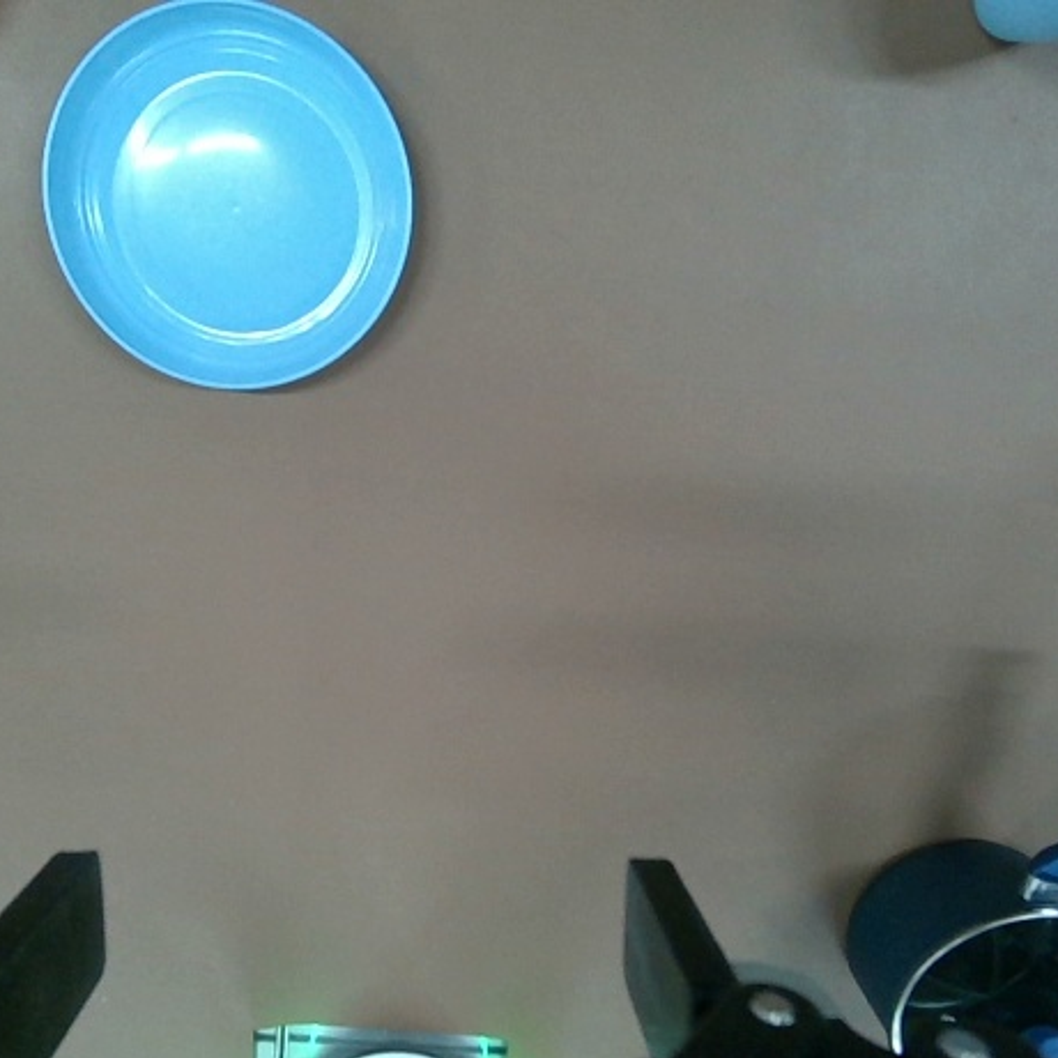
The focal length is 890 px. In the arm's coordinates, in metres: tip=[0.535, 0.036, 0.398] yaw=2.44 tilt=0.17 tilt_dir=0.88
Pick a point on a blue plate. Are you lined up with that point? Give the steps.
Blue plate: pixel (228, 171)
Going straight down, the gripper lands at: (404, 471)
Offset right in the image: about -0.093 m
Offset up in the image: about 0.171 m
Image right, in the arm's axes = (cos(yaw), sin(yaw)) = (cos(2.44), sin(2.44)) = (-0.764, 0.645)
Image up, in the arm's axes = (-sin(yaw), cos(yaw)) = (-0.645, -0.764)
Move = offset right * image right + offset up * image up = -0.093 * (-0.764, 0.645) + 0.171 * (-0.645, -0.764) = (-0.039, -0.191) m
New position = tip + move = (0.535, 0.036) + (-0.039, -0.191) = (0.496, -0.155) m
Length of the move = sqrt((-0.039)^2 + (-0.191)^2) = 0.195 m
Lined up (within 0.02 m)? 0.195 >= 0.02, so no
